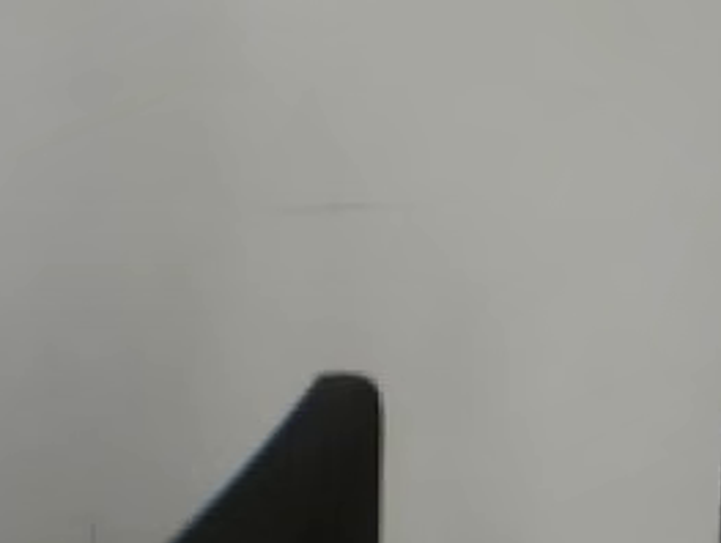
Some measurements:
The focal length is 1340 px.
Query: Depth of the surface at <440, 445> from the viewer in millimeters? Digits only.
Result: 386
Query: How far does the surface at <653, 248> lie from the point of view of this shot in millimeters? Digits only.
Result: 413
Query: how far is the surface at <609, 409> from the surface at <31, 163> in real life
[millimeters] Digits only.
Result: 195
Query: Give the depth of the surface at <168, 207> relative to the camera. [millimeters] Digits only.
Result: 429
